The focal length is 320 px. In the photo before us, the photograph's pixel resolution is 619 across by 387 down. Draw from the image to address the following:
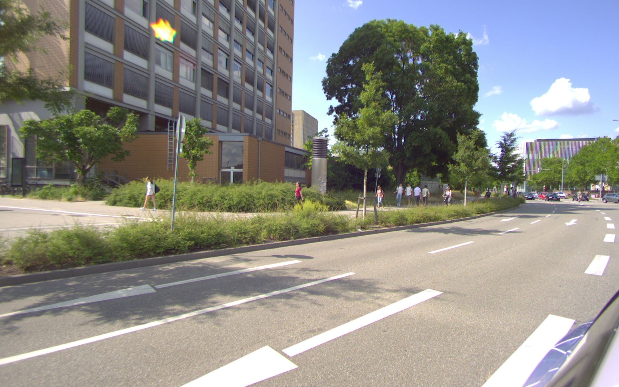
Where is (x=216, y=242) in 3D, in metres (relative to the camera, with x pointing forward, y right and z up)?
(7.90, -2.20, -1.25)

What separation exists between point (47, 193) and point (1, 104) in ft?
58.2

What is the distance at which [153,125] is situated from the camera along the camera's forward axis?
34.4m

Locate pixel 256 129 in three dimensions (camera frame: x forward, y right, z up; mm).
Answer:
(50738, -7687, 9245)

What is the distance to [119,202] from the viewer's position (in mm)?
18021

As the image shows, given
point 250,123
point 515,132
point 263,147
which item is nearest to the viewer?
point 263,147

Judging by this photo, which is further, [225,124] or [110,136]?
[225,124]

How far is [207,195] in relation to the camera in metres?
16.4

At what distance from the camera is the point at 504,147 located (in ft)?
97.2

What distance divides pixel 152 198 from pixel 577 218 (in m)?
24.0

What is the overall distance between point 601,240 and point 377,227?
22.7ft

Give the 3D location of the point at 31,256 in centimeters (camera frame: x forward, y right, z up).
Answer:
(567, -485, -113)

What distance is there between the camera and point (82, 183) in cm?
2395

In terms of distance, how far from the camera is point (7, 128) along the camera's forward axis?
2596 centimetres

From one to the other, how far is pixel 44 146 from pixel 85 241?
19.7 m

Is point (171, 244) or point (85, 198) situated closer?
point (171, 244)

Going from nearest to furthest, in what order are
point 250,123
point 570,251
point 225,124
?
point 570,251 < point 225,124 < point 250,123

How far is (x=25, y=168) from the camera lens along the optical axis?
25444 millimetres

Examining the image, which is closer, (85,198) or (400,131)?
(85,198)

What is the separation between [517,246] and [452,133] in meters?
27.1

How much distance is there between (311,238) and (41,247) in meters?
6.11

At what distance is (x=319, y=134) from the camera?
23.8 meters

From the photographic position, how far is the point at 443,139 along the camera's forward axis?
91.9 feet
